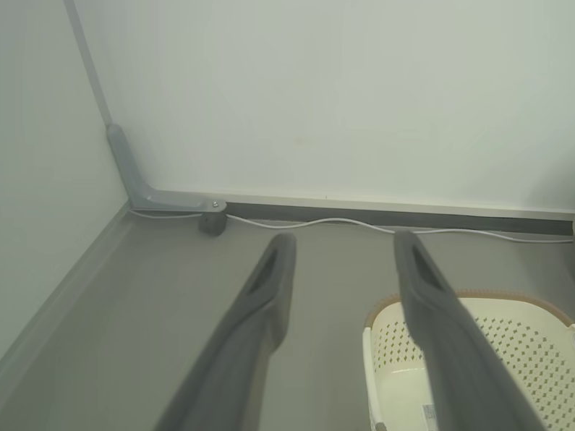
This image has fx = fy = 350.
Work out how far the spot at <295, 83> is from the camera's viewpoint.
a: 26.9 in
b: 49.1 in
a
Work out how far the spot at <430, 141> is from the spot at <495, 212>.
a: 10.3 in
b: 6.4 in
a
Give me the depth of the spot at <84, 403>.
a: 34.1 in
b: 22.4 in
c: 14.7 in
b
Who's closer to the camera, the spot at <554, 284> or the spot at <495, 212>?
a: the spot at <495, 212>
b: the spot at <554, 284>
b
